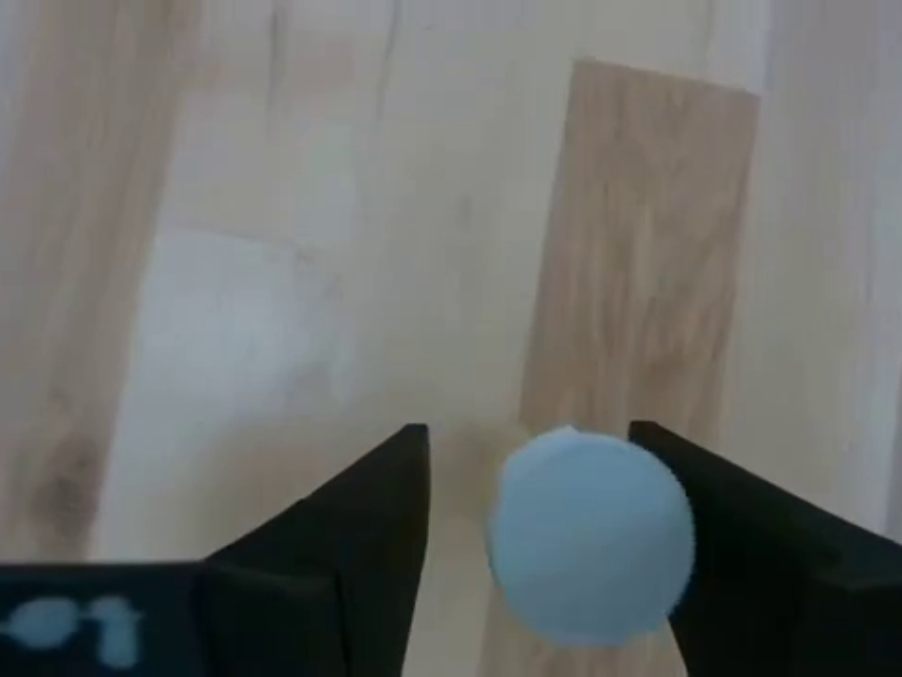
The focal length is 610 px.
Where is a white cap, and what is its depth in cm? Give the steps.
Location: (590, 538)
Edges: (489, 536), (694, 536)
Size in the image = 694 − 489 = 205 px
Actual size ≈ 2.6 cm
Distance = focal length × actual size / size in the image = 610 × 2.6 / 205 = 7.7 cm
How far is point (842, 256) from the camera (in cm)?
14.6
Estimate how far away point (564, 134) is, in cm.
14.3
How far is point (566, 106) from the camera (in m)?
0.144
